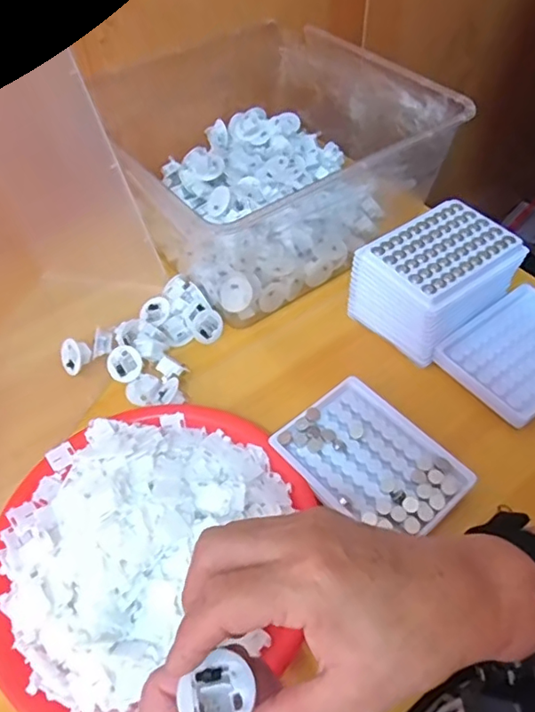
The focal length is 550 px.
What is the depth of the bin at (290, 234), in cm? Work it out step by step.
Opposite edges: (155, 244), (472, 102)
Real size ≈ 37.7 cm
Size in the image = sqrt((472 - 155)^2 + (244 - 102)^2) = 347 px
Distance = focal length * real size / size in the image = 550 * 37.7 / 347 = 59.8 cm
